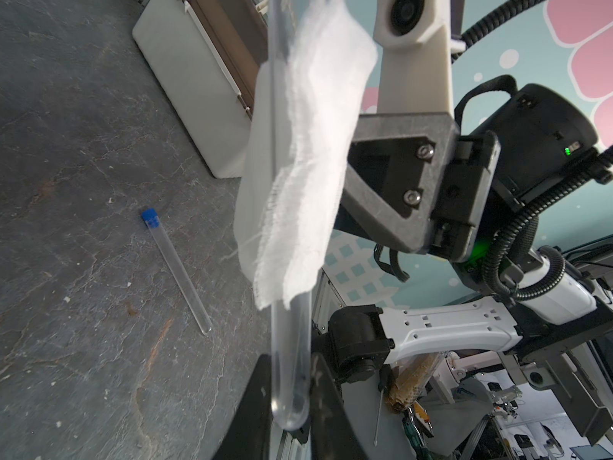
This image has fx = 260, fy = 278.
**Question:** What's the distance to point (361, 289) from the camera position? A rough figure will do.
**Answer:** It's roughly 0.72 meters from the lens.

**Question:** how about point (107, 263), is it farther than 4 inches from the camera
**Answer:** yes

